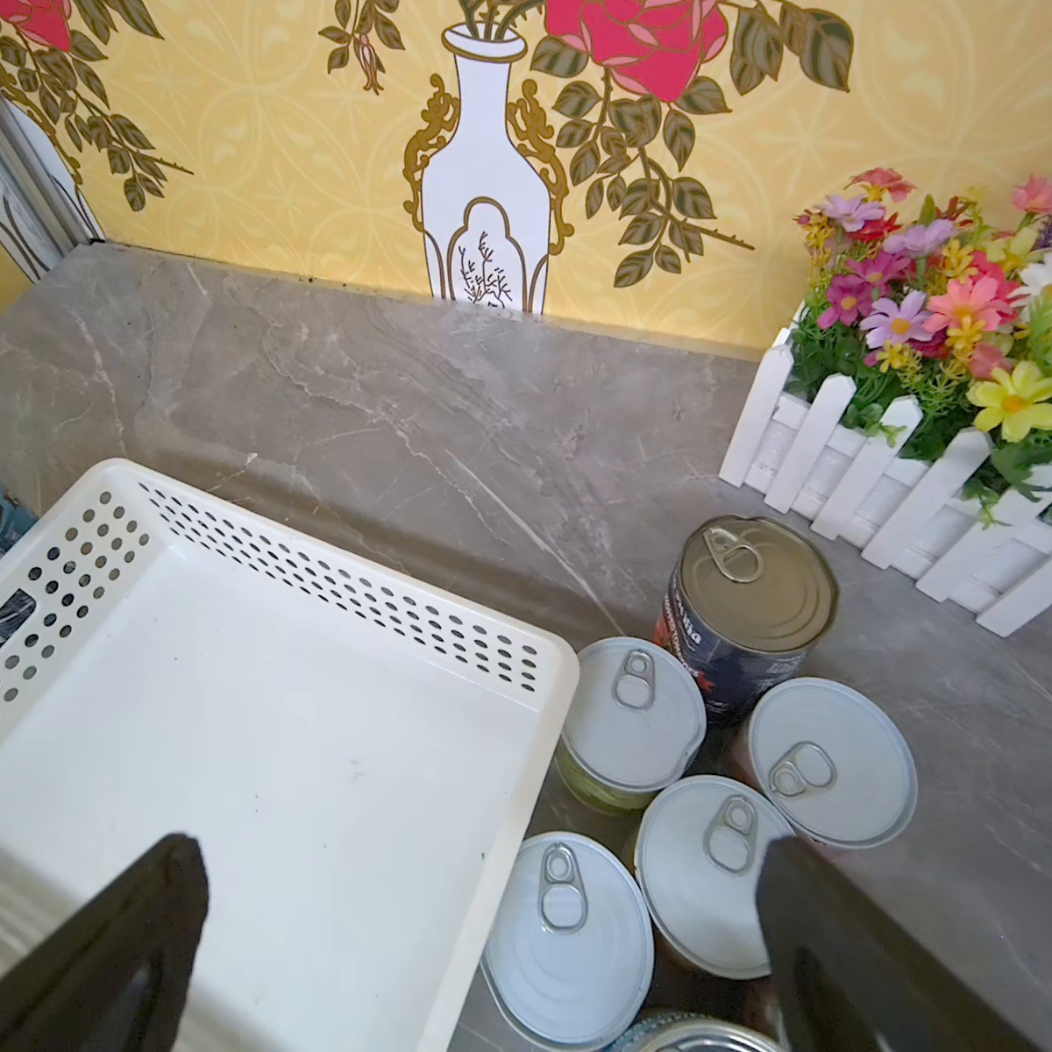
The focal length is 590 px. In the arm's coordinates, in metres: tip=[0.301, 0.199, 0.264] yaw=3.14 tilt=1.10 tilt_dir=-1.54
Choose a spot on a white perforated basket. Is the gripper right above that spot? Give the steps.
White perforated basket: at (245, 692)
Where the gripper would land: (501, 949)
Gap right in the image ≈ -0.165 m
Gap up in the image ≈ 0.134 m
Image right, in the arm's axes = (cos(yaw), sin(yaw)) = (cos(3.14), sin(3.14)) = (-1.000, 0.002)
Image up, in the arm's axes = (-sin(yaw), cos(yaw)) = (-0.002, -1.000)
Move = gap right · image right + gap up · image up = -0.165 · (-1.000, 0.002) + 0.134 · (-0.002, -1.000) = (0.165, -0.134) m
Target = tip + move = (0.301, 0.199) + (0.165, -0.134) = (0.466, 0.065) m
Distance to move = √(0.165² + (-0.134)²) = 0.213 m
Lined up (within 0.02 m)? 0.213 ≥ 0.02, so no
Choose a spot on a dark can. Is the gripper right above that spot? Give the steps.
Dark can: at (753, 586)
Where the gripper would land: (501, 949)
Gap right in the image ≈ 0.126 m
Gap up in the image ≈ 0.136 m
Image right, in the arm's axes = (cos(yaw), sin(yaw)) = (cos(3.14), sin(3.14)) = (-1.000, 0.002)
Image up, in the arm's axes = (-sin(yaw), cos(yaw)) = (-0.002, -1.000)
Move = gap right · image right + gap up · image up = 0.126 · (-1.000, 0.002) + 0.136 · (-0.002, -1.000) = (-0.126, -0.136) m
Target = tip + move = (0.301, 0.199) + (-0.126, -0.136) = (0.175, 0.063) m
Distance to move = √((-0.126)² + (-0.136)²) = 0.185 m
Lined up (within 0.02 m)? 0.185 ≥ 0.02, so no
